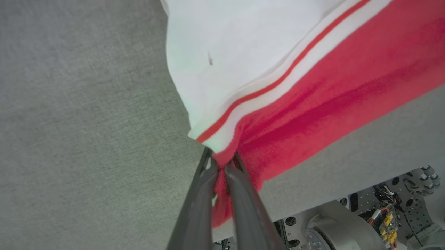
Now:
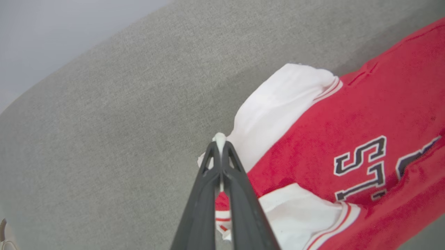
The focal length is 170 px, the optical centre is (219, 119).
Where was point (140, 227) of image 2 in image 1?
[69, 11]
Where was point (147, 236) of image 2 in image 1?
[81, 29]
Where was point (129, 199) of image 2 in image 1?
out of view
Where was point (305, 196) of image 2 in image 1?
out of view
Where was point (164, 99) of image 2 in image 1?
out of view
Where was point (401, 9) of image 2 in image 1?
out of view
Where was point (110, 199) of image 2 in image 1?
out of view
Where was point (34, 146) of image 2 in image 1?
out of view
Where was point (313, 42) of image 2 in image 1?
out of view
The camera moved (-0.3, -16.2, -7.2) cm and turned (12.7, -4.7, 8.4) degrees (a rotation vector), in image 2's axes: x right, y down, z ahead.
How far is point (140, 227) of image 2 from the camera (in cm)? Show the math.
Match in image 1: (69, 11)
Lens distortion: too large to triangulate
Estimated depth: about 20.1 cm
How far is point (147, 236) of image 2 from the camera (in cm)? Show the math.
Match in image 1: (81, 29)
Lens distortion: small
With the camera's turn undone = (81, 29) rotated by (-12.7, 4.7, -8.4) degrees = (104, 93)
Shift in y = 93 - 236 = -143 px
Pixels from centre = 93 - 119 = -26 px
Depth = (focal length * move down - pixels from centre * move ahead) / shift = (170 * (-16.2) - (-26) * (-7.2)) / (-143) = (-2754 - 187.2) / (-143) = -2941.2 / (-143) = 20.6 cm
